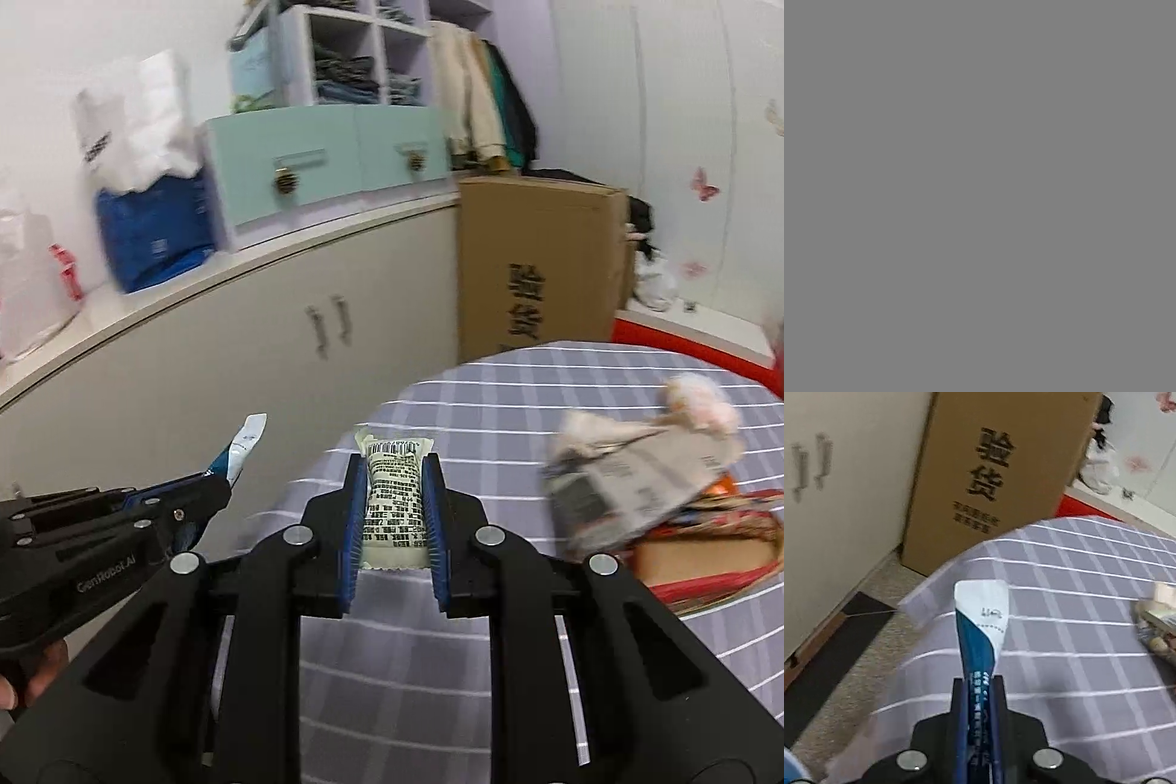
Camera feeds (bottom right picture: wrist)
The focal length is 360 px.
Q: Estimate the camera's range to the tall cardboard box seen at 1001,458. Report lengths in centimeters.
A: 99.1
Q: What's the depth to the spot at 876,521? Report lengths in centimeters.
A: 103.4
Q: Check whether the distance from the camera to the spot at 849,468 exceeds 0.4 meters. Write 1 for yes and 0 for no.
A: 1
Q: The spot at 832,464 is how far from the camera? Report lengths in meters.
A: 0.687
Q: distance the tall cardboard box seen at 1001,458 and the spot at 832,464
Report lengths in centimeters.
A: 49.5
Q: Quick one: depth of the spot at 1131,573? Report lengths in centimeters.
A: 36.4
